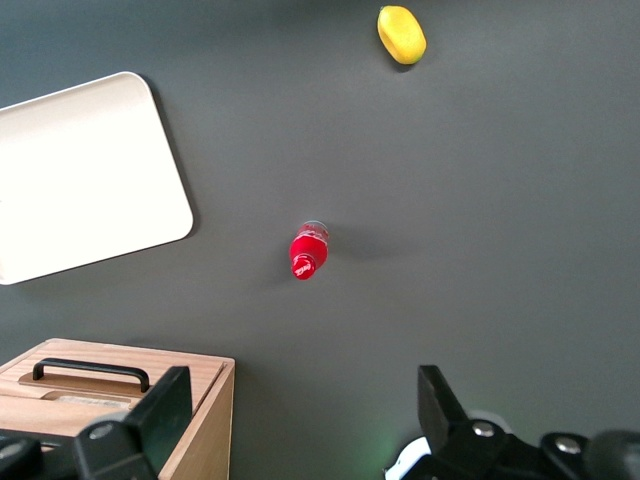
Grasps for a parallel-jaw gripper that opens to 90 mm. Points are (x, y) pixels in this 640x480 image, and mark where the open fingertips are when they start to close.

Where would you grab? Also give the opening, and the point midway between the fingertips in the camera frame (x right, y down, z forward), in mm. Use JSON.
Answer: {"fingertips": [[279, 258], [331, 258]], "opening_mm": 67, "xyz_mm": [-24, 23, 495]}

